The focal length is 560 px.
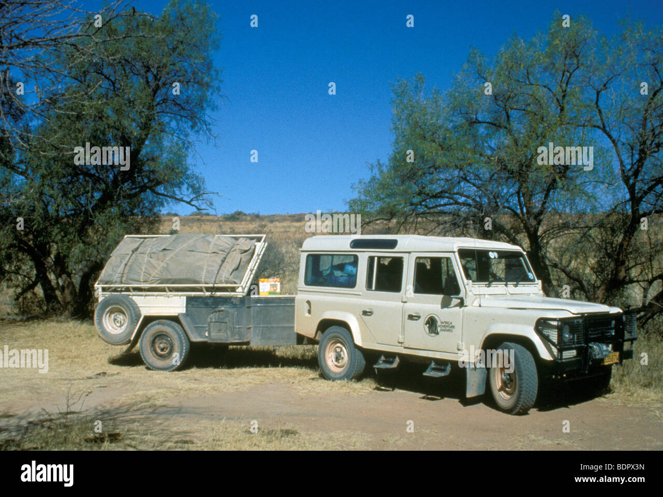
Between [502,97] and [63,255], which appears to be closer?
[502,97]

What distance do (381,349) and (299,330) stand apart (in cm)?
181

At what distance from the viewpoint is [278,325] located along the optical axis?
1004 centimetres

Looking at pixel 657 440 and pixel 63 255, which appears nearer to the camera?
pixel 657 440

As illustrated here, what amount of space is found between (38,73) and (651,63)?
37.4 feet

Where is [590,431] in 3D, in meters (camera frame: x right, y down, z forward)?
(2.99, 2.11, 6.45)

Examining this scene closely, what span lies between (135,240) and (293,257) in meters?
12.1

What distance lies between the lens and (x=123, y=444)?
5599 mm

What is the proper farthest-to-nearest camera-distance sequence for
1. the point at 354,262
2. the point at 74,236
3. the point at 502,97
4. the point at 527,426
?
the point at 74,236, the point at 502,97, the point at 354,262, the point at 527,426

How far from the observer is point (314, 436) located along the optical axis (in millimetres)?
6207

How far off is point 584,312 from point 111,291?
8.43 m

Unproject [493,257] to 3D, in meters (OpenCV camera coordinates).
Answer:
(2.46, 0.14, 8.49)

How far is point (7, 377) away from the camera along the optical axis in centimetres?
998

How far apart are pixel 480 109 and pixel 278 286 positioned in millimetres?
6281

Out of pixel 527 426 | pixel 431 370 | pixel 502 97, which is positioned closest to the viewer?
pixel 527 426

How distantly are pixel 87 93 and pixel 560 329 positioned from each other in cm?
575

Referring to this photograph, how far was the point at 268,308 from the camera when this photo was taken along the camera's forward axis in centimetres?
1003

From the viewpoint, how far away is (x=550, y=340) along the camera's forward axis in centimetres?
677

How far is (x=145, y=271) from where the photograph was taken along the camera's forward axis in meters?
10.7

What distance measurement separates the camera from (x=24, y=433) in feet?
19.9

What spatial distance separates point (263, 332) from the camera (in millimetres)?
9987
